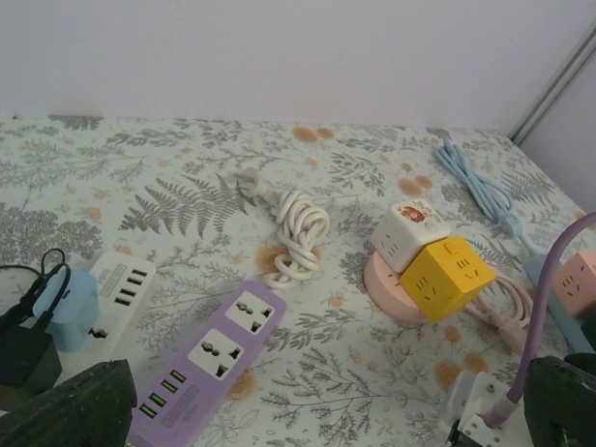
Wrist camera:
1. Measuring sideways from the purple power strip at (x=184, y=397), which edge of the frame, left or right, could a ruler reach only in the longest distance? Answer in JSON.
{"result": "right"}
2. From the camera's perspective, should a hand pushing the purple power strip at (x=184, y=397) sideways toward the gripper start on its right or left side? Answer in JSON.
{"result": "left"}
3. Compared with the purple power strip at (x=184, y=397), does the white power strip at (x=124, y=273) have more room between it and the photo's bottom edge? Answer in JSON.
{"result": "yes"}
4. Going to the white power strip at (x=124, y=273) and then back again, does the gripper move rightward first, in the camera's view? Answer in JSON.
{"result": "no"}
